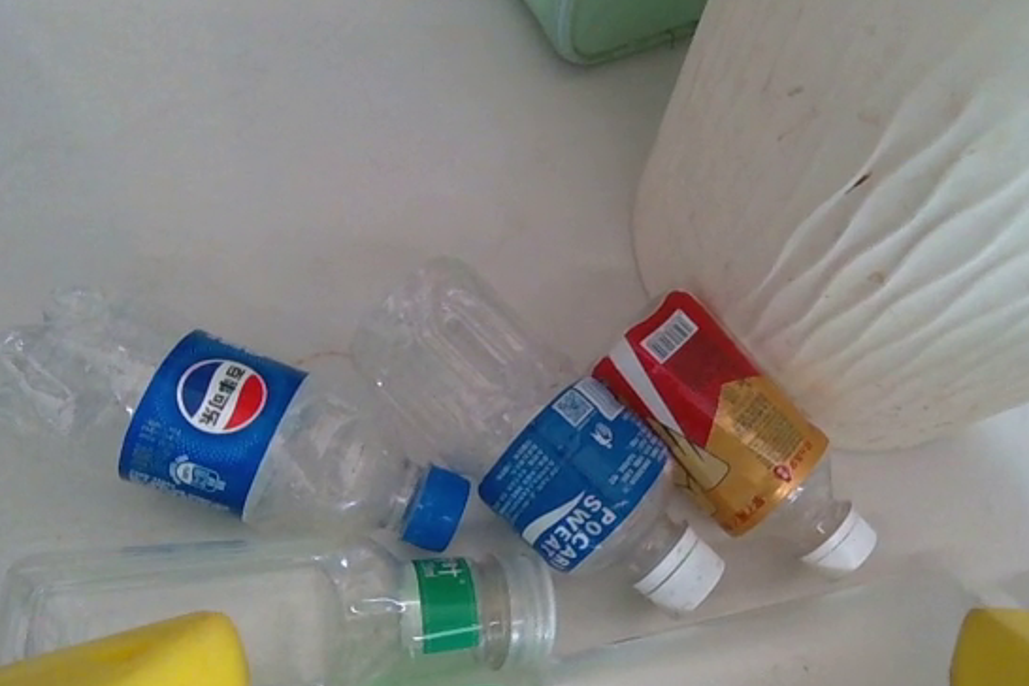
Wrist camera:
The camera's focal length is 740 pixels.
### If the gripper drifted off the red-and-orange-labelled bottle at [754, 460] and ended up over the Pocari Sweat bottle at [560, 458], which way did it drift, right or left? Return JSON.
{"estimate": "left"}

### If the image were rotated by 180 degrees, would the Pocari Sweat bottle at [560, 458] lie to the right or left of the red-and-orange-labelled bottle at [754, 460]? Return JSON.
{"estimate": "right"}

